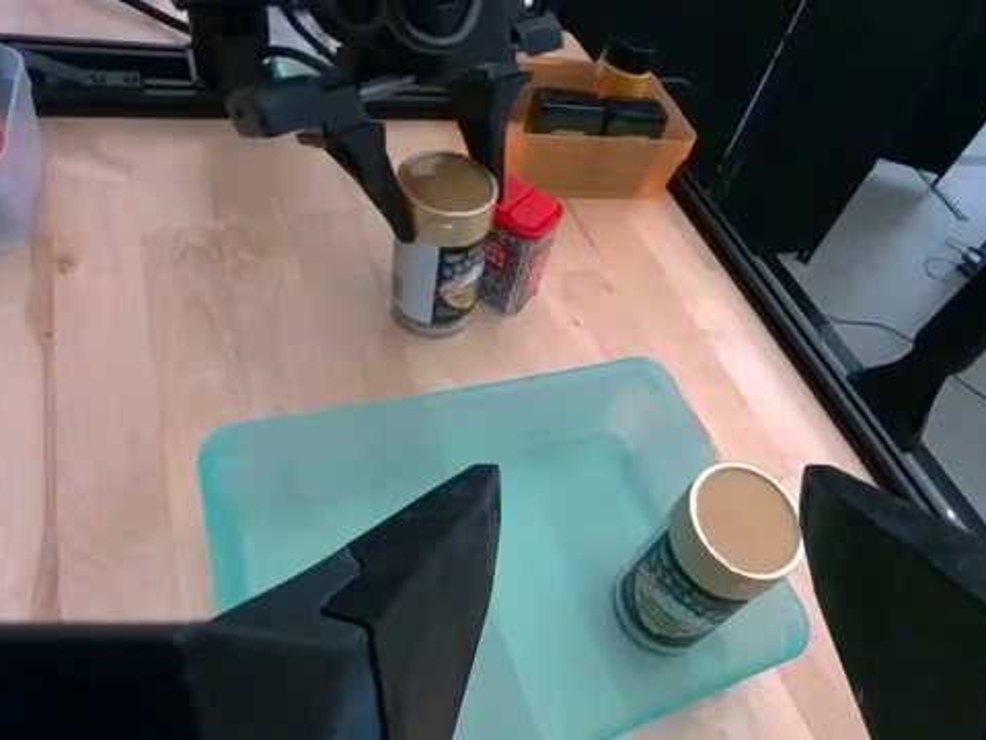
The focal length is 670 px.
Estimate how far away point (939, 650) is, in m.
0.070
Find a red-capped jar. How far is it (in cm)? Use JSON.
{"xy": [518, 245], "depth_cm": 43.9}
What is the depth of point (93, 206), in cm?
44.2
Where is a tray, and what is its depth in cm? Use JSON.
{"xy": [547, 539], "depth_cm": 38.8}
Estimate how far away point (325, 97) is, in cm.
31.3
